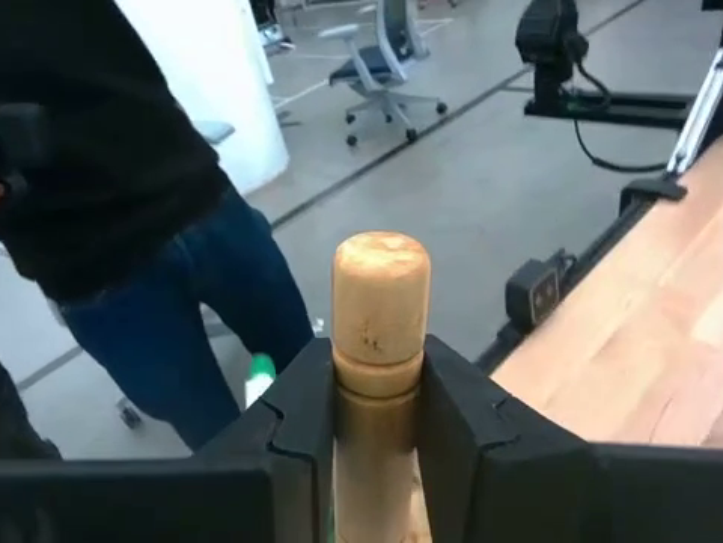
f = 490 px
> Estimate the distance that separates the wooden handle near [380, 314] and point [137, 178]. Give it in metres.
0.59
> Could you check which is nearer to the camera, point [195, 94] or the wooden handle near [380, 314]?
wooden handle near [380, 314]
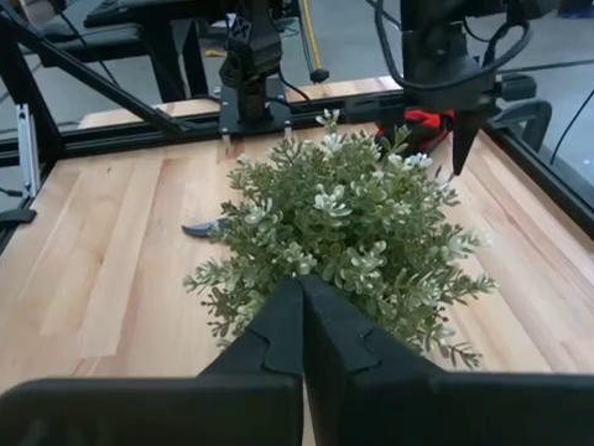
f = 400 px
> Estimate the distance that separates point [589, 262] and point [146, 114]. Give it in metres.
0.64
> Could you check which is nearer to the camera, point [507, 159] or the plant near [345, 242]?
plant near [345, 242]
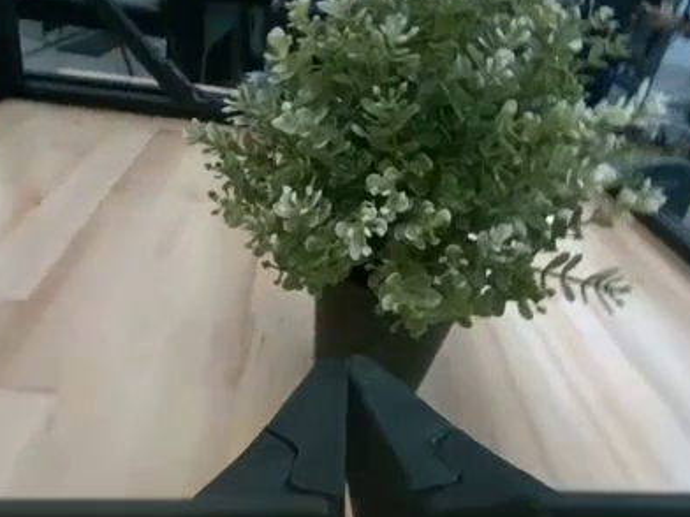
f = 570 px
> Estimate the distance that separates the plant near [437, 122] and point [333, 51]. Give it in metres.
0.05
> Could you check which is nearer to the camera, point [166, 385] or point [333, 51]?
point [333, 51]
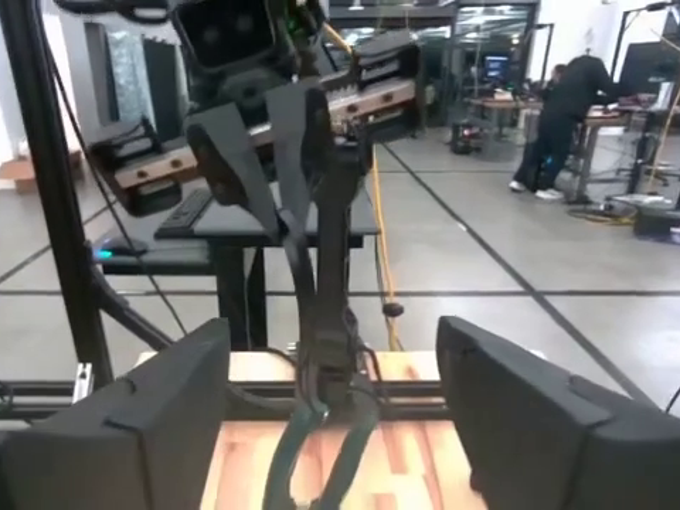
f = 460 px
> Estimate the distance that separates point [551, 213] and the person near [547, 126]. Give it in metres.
0.85
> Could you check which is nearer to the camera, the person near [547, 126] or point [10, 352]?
point [10, 352]
